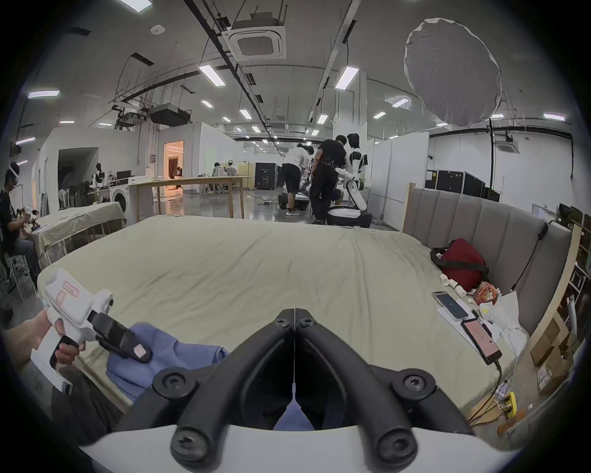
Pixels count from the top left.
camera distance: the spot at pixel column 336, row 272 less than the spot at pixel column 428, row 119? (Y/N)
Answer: Y
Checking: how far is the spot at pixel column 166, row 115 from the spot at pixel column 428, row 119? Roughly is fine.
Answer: around 36ft
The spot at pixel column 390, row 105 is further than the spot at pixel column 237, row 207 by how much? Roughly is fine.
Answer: around 4ft
